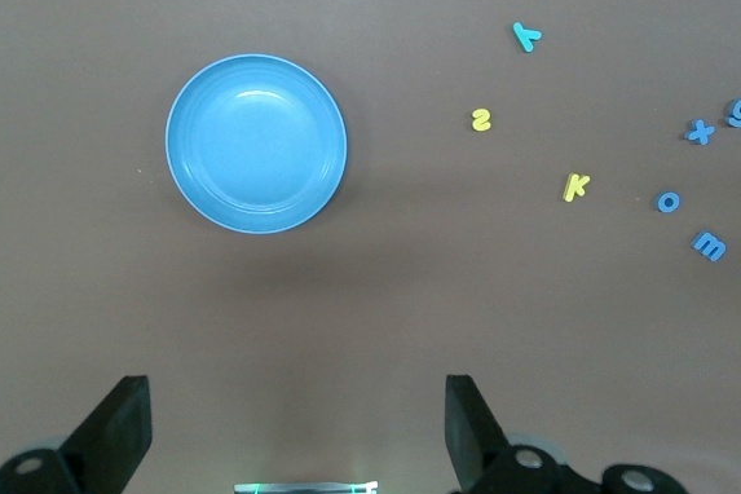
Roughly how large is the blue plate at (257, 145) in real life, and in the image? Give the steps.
Physical size: about 19.8 cm
Edges: (166, 144), (347, 144)
Size in the image = 347 - 166 = 181 px
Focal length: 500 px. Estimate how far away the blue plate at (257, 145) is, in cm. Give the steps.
Depth = focal length * physical size / size in the image = 500 * 19.8 / 181 = 54.7 cm
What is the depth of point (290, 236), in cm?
59.6
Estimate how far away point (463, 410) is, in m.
0.128
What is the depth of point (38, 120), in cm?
56.2
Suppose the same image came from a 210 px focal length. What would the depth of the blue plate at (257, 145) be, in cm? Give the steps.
Depth = focal length * physical size / size in the image = 210 * 19.8 / 181 = 23.0 cm
